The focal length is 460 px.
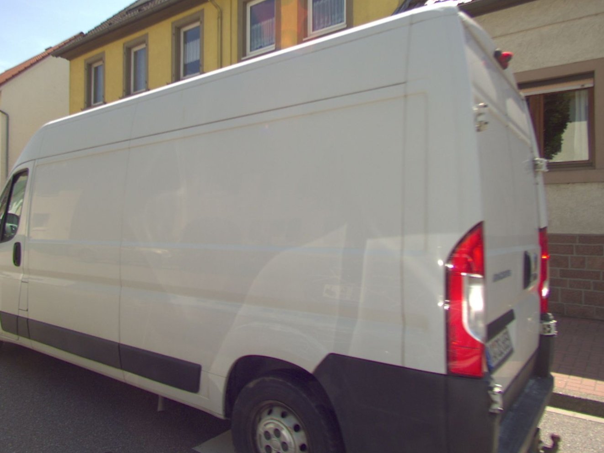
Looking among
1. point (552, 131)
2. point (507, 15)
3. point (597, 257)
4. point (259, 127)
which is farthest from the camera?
point (259, 127)

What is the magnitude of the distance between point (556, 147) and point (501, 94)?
11.0 inches

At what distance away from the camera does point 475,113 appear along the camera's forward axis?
1.91 meters

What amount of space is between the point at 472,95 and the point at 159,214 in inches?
75.1

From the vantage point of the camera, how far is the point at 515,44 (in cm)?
184

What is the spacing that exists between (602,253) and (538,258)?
0.58 feet

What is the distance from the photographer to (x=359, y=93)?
220 cm

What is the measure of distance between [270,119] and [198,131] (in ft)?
1.79

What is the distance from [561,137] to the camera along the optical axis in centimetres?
173

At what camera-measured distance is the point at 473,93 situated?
1929mm

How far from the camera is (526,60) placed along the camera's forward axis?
5.92 ft

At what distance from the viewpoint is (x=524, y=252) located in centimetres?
177

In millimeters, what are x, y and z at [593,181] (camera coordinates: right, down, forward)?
(970, -152, 1686)

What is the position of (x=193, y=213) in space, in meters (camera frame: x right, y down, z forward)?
(-0.66, -0.08, 2.71)

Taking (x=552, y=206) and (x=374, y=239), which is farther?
(x=374, y=239)

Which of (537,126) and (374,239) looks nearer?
(537,126)

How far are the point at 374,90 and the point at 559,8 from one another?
728 millimetres

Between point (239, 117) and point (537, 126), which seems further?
point (239, 117)

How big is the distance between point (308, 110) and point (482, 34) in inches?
32.3

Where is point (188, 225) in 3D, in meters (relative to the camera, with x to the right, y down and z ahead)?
(-0.69, 0.00, 2.68)

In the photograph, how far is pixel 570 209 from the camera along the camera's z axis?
1.71 meters

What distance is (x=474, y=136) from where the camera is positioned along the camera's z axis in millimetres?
1896

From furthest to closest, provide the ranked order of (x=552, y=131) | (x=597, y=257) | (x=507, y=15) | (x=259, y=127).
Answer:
(x=259, y=127) > (x=507, y=15) > (x=552, y=131) > (x=597, y=257)
